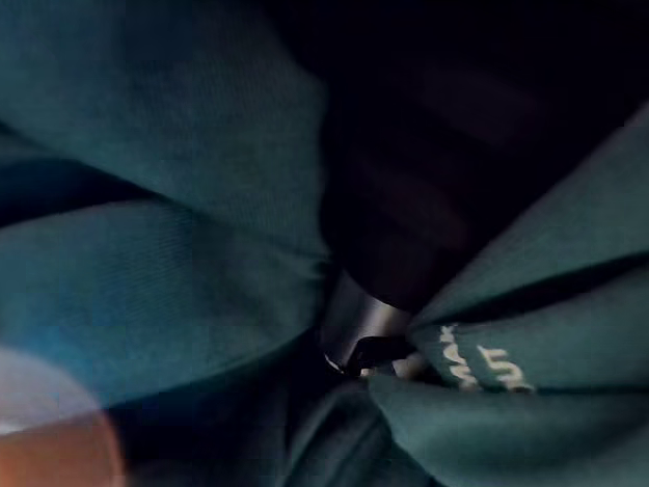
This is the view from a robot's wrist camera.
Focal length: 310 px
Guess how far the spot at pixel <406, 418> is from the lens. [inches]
2.6

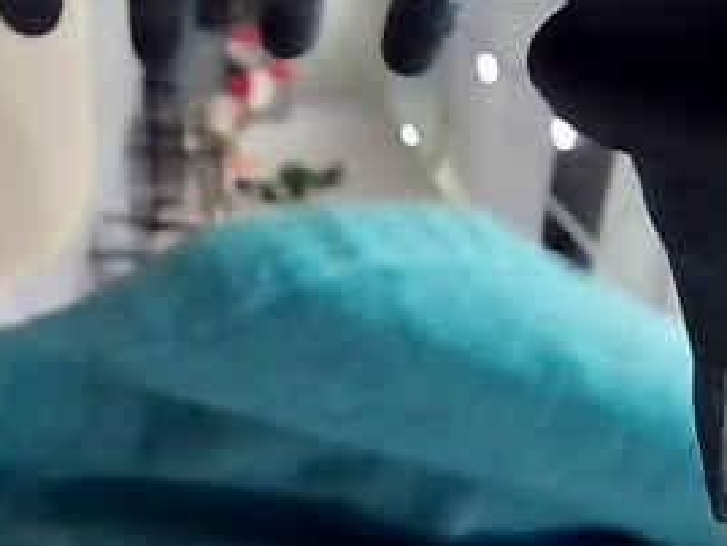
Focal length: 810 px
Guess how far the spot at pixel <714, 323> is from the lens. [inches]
3.0

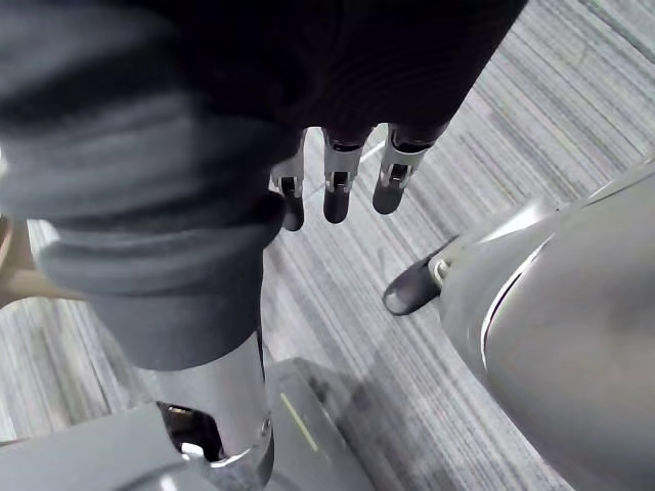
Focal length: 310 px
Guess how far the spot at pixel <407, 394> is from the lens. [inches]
21.3

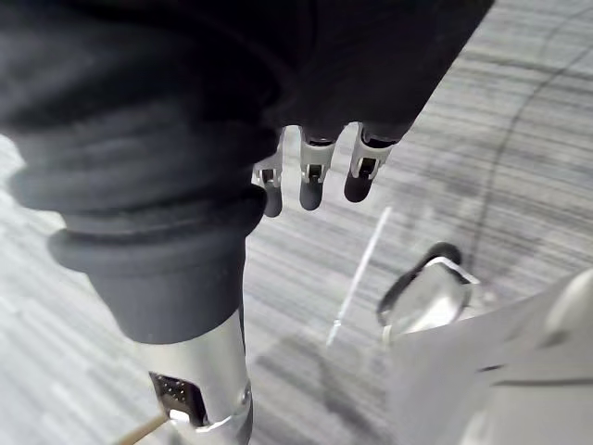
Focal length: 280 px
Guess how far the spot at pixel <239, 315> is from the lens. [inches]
2.8

